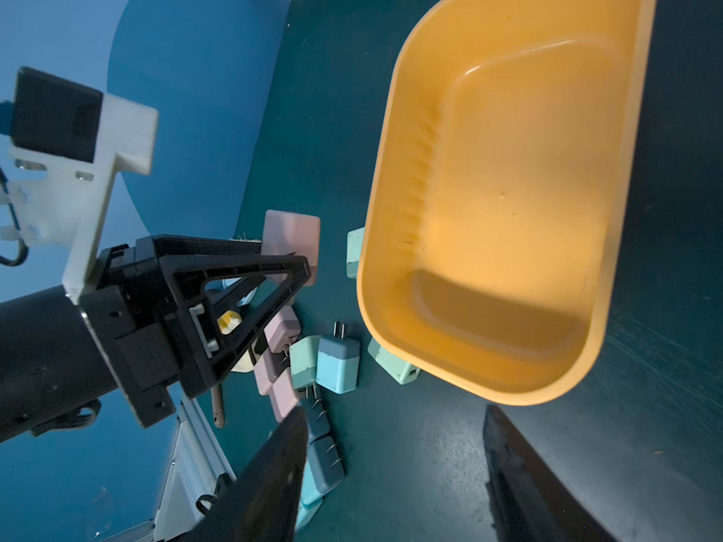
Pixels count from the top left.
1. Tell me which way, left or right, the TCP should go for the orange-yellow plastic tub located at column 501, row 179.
To line up with the orange-yellow plastic tub located at column 501, row 179, the gripper must shift right.
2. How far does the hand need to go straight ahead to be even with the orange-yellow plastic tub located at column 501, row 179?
To be level with the orange-yellow plastic tub located at column 501, row 179, the gripper must still advance 18.3 cm.
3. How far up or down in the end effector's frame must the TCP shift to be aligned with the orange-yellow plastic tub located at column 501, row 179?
The up/down offset of the orange-yellow plastic tub located at column 501, row 179 from the tool axis, in the gripper frame, is 3.2 cm up.
